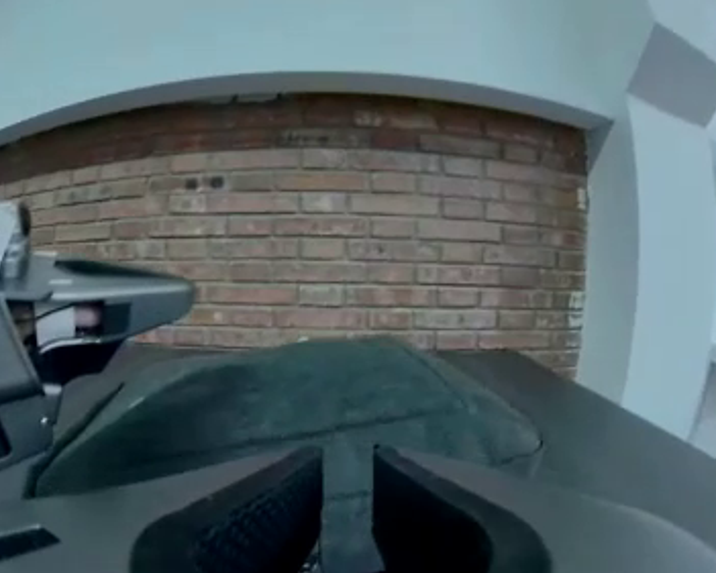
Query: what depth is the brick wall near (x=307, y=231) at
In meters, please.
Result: Around 0.761 meters.
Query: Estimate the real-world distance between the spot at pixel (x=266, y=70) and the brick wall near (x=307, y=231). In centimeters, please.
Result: Around 39.2 centimeters.
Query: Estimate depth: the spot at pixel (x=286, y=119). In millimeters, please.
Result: Around 738 millimeters.
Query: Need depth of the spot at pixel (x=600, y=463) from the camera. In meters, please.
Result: Around 0.295 meters.
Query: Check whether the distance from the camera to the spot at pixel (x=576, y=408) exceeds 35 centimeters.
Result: Yes.
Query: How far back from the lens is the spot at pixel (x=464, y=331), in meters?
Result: Around 0.800 meters.
